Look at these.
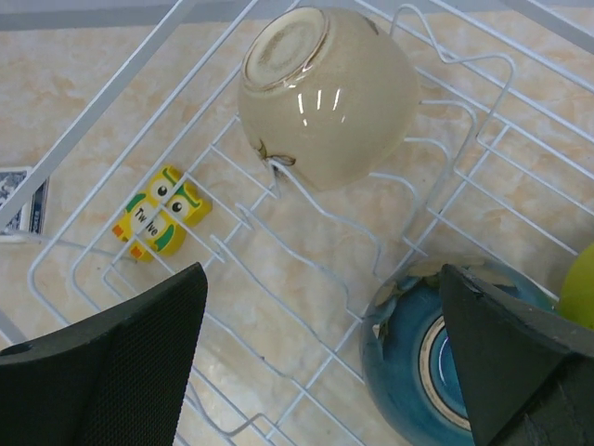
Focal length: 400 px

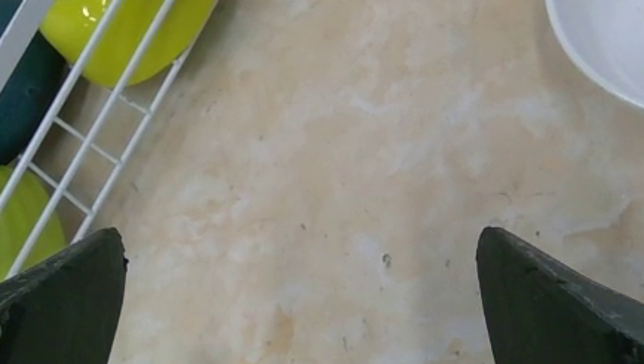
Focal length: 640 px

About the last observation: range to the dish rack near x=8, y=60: 0.245 m
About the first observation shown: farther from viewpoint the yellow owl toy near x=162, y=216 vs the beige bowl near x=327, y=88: The yellow owl toy
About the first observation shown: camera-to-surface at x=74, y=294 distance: 0.343 m
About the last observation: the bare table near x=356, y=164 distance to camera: 0.285 m
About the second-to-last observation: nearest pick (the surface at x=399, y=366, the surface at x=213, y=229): The surface at x=399, y=366
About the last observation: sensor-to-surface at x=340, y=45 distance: 0.310 m
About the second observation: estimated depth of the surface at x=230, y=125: 0.329 m
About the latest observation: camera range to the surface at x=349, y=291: 0.270 m
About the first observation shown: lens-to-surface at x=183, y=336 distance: 0.126 m
